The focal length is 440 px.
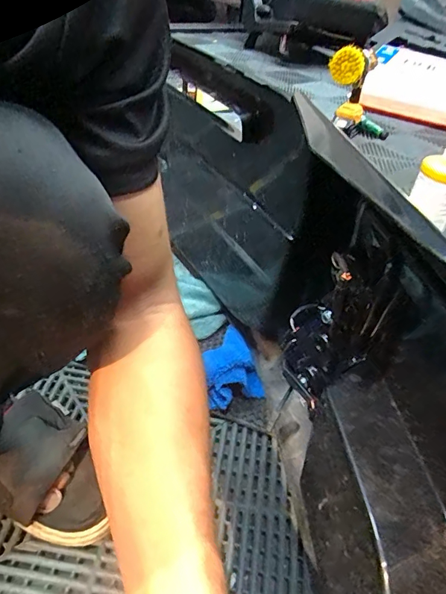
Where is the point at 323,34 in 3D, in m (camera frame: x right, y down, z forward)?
(0.541, -1.410, 2.341)

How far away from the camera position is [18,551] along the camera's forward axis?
1.419 ft

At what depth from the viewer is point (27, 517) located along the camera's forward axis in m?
0.425

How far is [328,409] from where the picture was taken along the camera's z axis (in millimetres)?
353

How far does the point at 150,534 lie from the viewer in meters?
0.245

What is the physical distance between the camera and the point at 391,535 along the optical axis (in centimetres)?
27.0

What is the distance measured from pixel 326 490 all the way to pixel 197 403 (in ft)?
0.432

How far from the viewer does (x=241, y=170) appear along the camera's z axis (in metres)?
0.542

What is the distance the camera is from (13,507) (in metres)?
0.423

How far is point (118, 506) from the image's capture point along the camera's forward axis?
0.857ft

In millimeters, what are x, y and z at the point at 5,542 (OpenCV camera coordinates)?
(-218, 246, 438)

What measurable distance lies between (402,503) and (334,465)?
0.061 meters

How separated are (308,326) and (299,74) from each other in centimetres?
221.9

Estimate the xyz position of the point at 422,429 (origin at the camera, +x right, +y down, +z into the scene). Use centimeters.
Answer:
(13.7, 9.1, 30.0)

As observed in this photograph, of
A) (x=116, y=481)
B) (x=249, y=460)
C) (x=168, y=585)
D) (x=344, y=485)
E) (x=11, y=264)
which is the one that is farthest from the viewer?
(x=249, y=460)

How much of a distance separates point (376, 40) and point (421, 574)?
8.123 ft

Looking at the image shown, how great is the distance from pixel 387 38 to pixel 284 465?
7.423 feet

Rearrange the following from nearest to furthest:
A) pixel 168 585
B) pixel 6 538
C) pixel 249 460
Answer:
1. pixel 168 585
2. pixel 6 538
3. pixel 249 460

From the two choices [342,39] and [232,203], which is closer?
[232,203]

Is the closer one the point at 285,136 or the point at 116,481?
the point at 116,481

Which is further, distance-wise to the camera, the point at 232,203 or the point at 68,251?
the point at 232,203

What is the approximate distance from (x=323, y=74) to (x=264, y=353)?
2.056 meters

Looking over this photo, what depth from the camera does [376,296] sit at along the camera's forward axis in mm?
323
